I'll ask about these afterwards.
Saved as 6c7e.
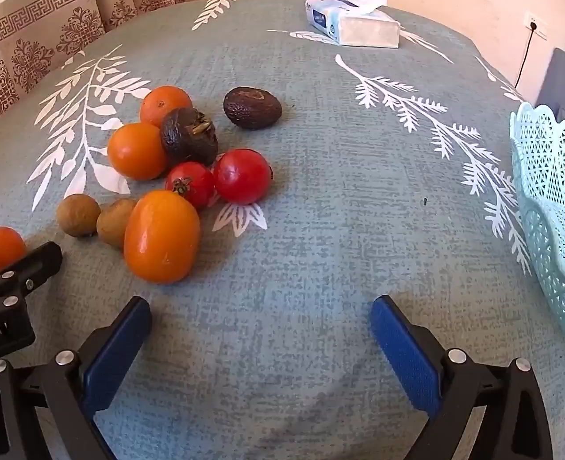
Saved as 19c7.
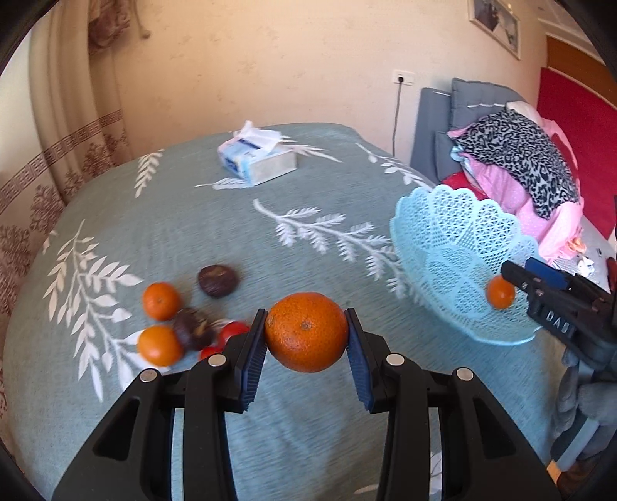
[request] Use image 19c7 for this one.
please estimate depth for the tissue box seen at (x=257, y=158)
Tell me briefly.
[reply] The camera is 34.2 centimeters from the tissue box seen at (x=257, y=158).
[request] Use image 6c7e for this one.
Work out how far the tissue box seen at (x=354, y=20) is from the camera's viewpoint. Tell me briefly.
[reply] Somewhere near 24.6 centimeters.
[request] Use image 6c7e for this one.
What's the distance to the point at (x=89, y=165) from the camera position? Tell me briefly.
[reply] It's about 16.3 centimeters away.
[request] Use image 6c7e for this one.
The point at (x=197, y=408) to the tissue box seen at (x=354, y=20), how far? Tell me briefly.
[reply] They're about 37.6 centimeters apart.
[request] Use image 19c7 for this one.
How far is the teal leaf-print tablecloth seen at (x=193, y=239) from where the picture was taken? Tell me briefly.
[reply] Close to 28.1 centimeters.
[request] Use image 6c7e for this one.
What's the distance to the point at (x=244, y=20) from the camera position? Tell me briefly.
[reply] 33.3 centimeters.
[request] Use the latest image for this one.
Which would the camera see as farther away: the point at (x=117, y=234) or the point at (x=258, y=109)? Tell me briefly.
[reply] The point at (x=258, y=109) lies farther out.
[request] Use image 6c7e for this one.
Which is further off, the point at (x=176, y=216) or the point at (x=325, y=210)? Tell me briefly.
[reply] I'd go with the point at (x=325, y=210).
